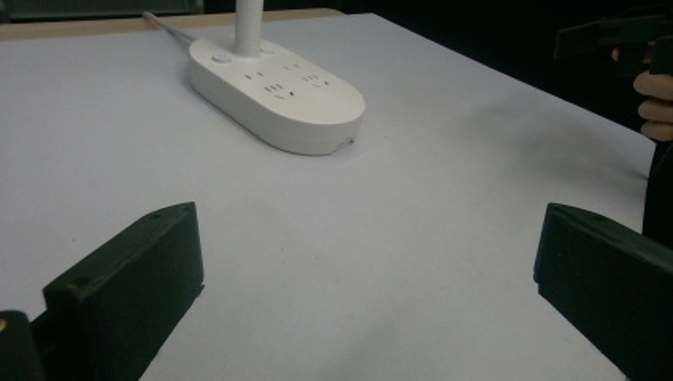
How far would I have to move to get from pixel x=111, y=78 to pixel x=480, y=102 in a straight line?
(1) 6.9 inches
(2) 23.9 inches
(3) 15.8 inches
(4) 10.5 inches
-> 3
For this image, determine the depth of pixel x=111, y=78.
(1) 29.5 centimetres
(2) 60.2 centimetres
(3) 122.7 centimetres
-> 1
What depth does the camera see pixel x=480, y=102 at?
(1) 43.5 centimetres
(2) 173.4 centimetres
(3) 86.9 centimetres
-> 1
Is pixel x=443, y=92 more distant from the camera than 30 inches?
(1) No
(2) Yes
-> 1
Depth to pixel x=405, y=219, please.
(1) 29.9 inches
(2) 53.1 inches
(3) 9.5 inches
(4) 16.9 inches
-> 3
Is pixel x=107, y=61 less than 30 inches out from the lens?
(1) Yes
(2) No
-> 1
